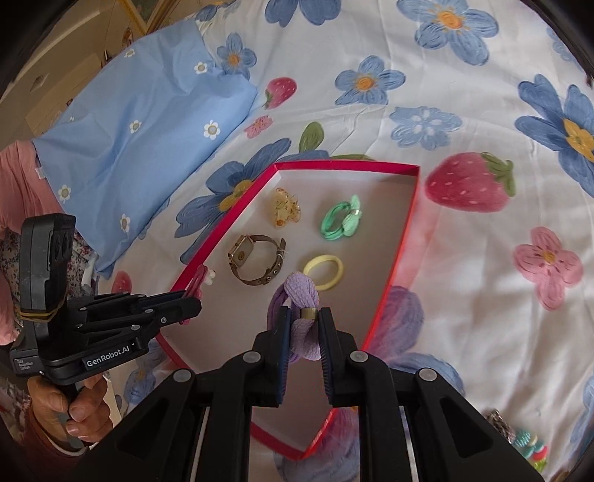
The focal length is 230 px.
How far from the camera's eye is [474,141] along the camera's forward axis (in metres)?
0.21

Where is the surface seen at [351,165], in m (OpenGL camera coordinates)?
(0.061, 0.109, -0.263)

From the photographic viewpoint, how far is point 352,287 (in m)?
0.19

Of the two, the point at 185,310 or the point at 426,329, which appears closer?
the point at 426,329

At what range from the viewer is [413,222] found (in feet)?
0.68

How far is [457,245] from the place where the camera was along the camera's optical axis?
0.556ft

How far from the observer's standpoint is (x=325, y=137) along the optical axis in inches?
13.76

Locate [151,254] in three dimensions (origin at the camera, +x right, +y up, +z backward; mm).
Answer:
(-278, 0, -359)

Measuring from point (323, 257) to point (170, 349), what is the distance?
0.18m

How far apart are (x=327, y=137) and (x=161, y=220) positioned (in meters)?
0.38

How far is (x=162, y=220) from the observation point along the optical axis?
42.2 centimetres

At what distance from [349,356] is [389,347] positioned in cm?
8.5

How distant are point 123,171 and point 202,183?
276 mm

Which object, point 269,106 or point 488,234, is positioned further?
point 269,106

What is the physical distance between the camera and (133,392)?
0.15 m

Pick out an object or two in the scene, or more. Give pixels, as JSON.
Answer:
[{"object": "green hair tie", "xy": [342, 219]}, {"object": "yellow ring", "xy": [324, 271]}, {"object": "purple hair tie", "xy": [303, 293]}]

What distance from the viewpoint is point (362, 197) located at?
0.25 metres

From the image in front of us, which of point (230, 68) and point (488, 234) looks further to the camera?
point (230, 68)
